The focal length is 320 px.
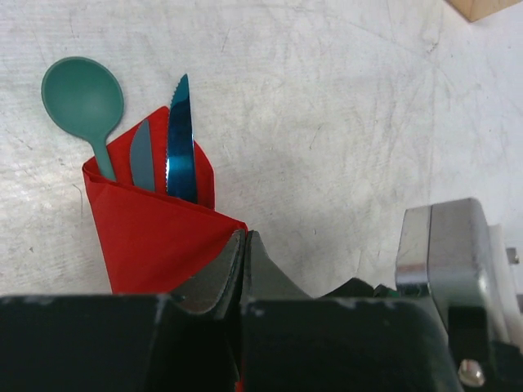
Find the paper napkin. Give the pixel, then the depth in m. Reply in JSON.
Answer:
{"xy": [156, 237], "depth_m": 0.174}

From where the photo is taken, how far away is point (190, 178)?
21.3 cm

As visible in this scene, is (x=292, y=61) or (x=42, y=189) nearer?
(x=42, y=189)

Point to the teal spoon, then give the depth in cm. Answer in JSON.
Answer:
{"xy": [82, 97], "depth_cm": 18.8}

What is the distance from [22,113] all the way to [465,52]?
405 mm

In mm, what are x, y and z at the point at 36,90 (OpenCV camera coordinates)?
(-129, -63, 183)

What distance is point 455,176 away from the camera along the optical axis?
1.102ft

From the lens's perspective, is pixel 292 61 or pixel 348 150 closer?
pixel 292 61

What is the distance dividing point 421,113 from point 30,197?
331 mm

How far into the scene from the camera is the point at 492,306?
78 millimetres

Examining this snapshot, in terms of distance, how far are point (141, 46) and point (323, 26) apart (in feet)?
0.491

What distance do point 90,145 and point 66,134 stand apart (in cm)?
1.5

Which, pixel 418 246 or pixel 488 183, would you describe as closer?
pixel 418 246

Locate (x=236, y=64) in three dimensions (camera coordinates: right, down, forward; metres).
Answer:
(-0.017, -0.099, 0.234)

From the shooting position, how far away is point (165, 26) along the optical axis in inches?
8.36

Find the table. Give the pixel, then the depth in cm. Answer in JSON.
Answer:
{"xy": [343, 122], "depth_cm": 27.4}

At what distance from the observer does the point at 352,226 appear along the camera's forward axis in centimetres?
27.9

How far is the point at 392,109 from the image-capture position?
298mm

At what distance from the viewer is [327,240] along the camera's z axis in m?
0.269

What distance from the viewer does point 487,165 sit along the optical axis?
35.9 centimetres
